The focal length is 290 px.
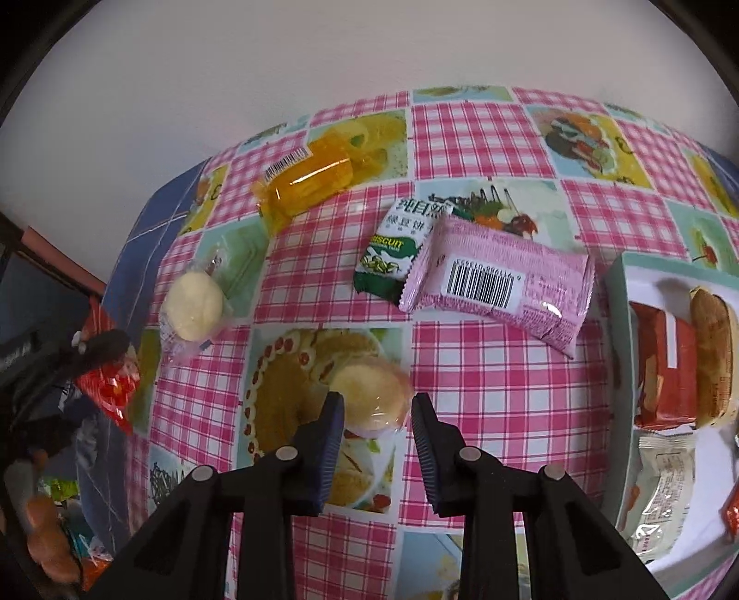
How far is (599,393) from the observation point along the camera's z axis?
125mm

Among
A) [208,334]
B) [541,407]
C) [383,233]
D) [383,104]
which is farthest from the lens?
[383,104]

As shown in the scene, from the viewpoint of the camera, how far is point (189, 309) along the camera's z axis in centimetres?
18.7

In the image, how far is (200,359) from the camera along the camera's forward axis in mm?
215

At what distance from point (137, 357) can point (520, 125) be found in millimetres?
489

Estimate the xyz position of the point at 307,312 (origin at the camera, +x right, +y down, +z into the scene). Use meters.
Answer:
(-0.047, -0.009, 0.198)

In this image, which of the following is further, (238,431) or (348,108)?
(348,108)

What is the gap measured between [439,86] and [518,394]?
344 millimetres

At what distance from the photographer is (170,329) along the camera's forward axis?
0.189 meters

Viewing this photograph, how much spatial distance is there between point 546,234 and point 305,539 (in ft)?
0.860

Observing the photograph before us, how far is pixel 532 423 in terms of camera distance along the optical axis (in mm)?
133

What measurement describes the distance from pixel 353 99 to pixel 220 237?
0.240 meters

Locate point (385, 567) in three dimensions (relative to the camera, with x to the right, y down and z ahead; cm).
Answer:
(0.6, 14.4, 12.3)

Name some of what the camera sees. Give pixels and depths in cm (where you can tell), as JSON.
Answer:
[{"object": "pale pudding cup", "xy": [370, 397]}, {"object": "tray", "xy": [617, 296], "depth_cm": 12.0}, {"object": "table", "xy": [485, 369], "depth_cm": 15.1}]

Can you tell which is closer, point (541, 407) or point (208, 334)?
point (541, 407)

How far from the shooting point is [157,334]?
24.8 cm

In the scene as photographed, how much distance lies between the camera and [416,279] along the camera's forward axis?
0.151 m

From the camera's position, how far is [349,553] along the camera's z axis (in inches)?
5.18
